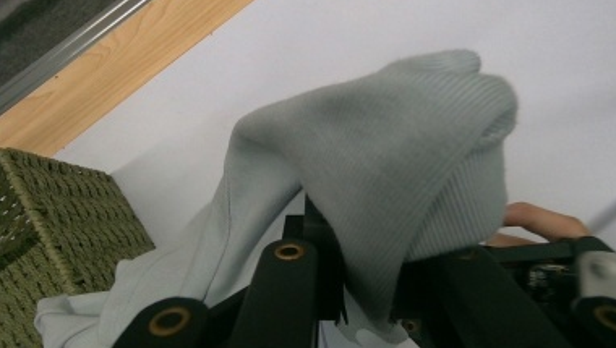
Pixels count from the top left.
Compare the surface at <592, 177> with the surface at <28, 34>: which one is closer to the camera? surface at <592, 177>
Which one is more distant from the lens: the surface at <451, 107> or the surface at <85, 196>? surface at <85, 196>
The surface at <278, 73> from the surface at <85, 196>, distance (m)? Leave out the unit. 0.210
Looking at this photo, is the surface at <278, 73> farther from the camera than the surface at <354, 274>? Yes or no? yes
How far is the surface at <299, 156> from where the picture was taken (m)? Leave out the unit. 0.093
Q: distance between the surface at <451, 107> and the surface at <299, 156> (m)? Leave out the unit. 0.040
